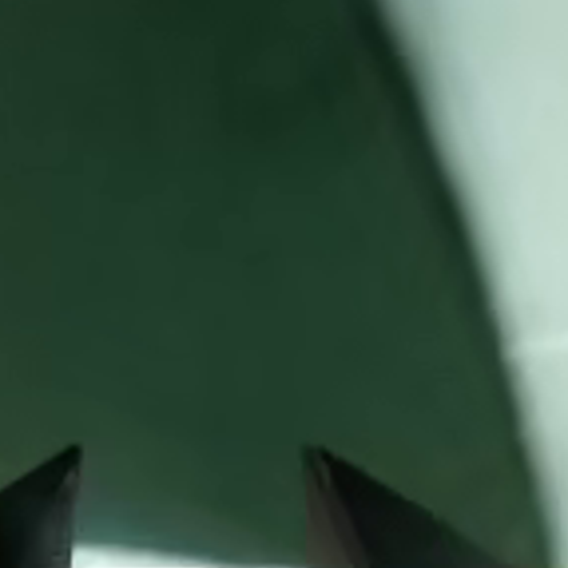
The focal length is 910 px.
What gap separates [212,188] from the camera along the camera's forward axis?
0.901 ft

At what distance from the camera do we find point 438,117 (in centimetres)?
23.9

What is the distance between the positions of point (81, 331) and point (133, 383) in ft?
0.085

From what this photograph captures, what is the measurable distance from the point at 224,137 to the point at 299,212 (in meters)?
0.032

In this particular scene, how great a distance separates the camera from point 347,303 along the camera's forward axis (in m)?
0.267

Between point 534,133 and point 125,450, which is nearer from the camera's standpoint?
point 534,133

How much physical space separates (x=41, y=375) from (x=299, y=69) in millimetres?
151

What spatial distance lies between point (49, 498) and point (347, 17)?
148 mm

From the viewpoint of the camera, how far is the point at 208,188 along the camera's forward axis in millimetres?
275

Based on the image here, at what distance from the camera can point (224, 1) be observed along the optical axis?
10.04 inches

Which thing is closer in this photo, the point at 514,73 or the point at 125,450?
the point at 514,73

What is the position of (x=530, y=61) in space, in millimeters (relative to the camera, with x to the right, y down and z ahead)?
(58, -53, 227)

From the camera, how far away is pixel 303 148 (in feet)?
0.847

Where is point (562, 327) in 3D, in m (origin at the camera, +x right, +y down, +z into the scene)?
(0.070, 0.011, 0.242)

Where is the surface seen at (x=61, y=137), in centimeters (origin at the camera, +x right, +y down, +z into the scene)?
(-7.3, -4.9, 29.4)

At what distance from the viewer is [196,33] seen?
0.858 ft

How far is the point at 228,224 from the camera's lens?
27.5 cm

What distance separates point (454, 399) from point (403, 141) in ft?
0.242

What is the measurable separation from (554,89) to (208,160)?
99 millimetres

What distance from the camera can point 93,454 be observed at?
1.074 ft
